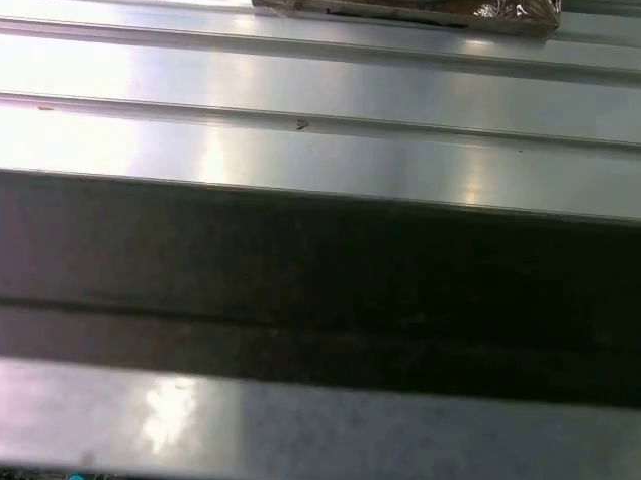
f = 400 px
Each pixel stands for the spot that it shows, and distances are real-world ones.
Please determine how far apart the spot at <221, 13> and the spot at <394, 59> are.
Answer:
9.5 centimetres
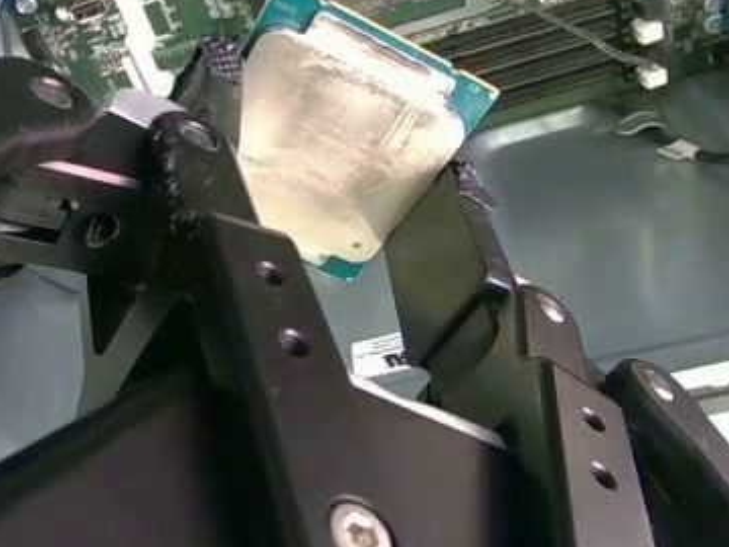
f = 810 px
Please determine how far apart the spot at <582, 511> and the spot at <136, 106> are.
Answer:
8.1 centimetres
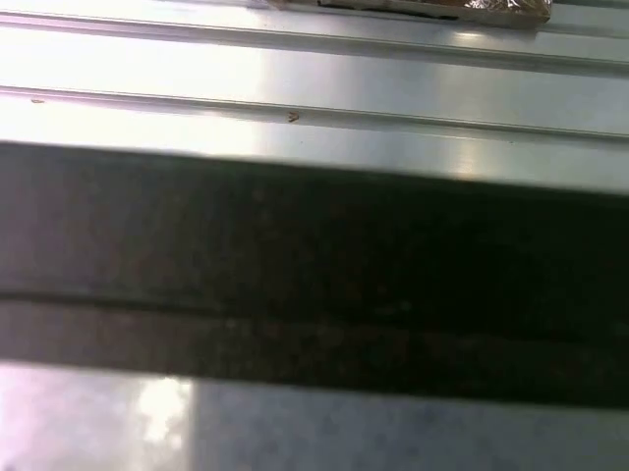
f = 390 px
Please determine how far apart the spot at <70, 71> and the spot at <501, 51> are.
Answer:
22.6 centimetres
